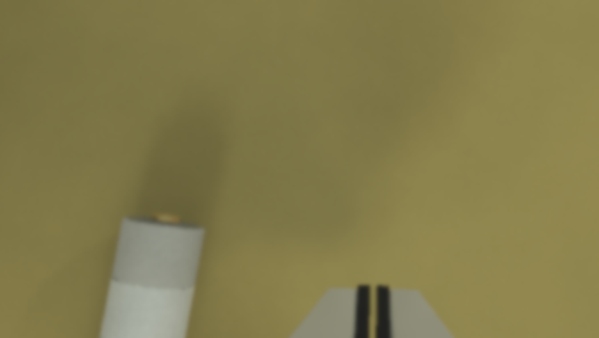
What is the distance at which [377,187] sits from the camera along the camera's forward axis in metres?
0.127

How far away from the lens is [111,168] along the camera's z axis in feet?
0.396

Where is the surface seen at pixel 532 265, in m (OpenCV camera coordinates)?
(0.053, 0.022, 0.131)

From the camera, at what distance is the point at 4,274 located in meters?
0.118

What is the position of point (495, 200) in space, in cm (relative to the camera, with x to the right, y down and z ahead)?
(4.4, 0.7, 13.0)

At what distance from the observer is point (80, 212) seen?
120 millimetres

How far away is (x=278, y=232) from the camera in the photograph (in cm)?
12.4

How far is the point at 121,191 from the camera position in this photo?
0.396 feet

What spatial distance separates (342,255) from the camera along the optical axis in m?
0.126

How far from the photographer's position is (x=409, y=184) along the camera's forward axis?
0.420 ft

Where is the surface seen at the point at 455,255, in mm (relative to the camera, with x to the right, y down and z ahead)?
(35, 19, 129)

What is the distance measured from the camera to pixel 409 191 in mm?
128
